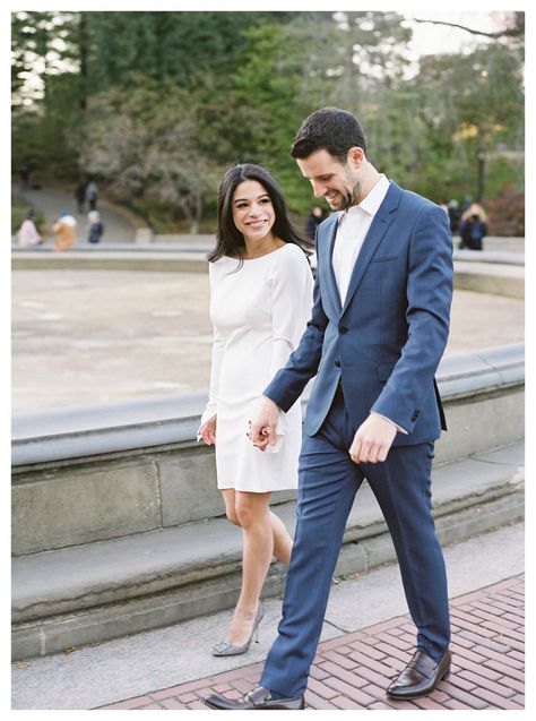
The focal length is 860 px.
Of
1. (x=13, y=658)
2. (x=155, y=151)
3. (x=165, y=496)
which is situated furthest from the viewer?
(x=155, y=151)

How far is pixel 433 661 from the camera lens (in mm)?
2918

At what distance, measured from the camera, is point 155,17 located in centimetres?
4084

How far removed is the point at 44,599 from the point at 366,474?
1346mm

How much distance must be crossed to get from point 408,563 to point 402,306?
0.86 metres

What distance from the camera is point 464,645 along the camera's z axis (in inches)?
129

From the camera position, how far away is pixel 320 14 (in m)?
21.8

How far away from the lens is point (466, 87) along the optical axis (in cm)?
1809

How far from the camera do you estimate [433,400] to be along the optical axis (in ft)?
9.18

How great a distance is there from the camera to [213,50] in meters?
41.0

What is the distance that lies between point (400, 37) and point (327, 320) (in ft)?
51.4

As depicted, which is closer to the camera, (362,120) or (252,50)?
(362,120)

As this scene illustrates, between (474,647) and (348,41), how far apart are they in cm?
1731

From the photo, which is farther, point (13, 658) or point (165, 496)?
point (165, 496)

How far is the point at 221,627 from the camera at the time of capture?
351 centimetres

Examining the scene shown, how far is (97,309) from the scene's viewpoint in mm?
12445

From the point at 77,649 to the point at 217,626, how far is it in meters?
0.57

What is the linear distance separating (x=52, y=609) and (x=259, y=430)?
1.10 meters

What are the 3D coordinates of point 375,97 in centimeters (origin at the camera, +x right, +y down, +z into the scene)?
(250, -607, 1997)

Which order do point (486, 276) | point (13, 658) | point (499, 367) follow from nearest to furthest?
1. point (13, 658)
2. point (499, 367)
3. point (486, 276)

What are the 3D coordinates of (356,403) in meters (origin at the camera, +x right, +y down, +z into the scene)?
(0.28, 0.14, 2.72)

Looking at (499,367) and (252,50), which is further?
(252,50)

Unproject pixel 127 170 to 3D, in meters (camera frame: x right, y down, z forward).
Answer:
(-5.74, -7.74, 35.19)
